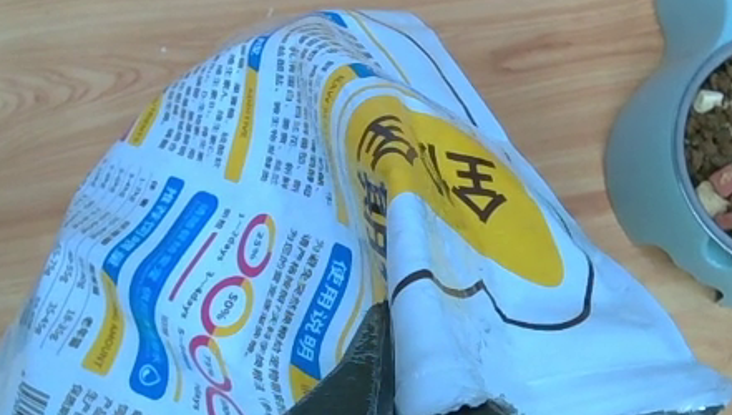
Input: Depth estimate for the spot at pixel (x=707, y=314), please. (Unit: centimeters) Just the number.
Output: 40.5
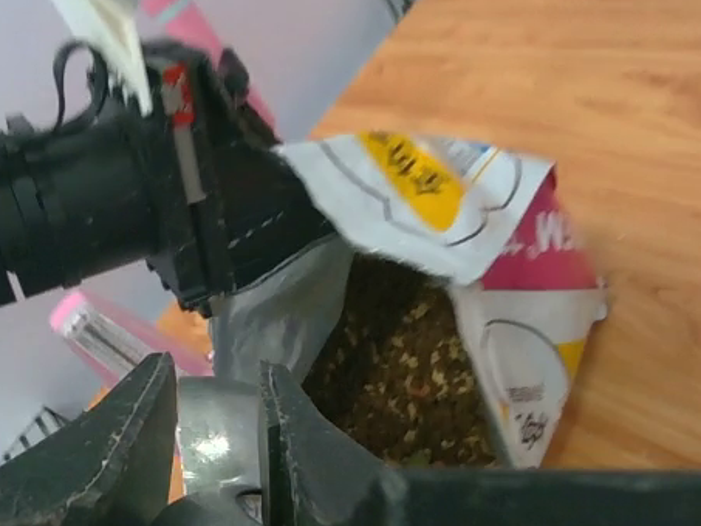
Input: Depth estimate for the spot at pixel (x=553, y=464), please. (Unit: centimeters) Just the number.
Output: 46.8
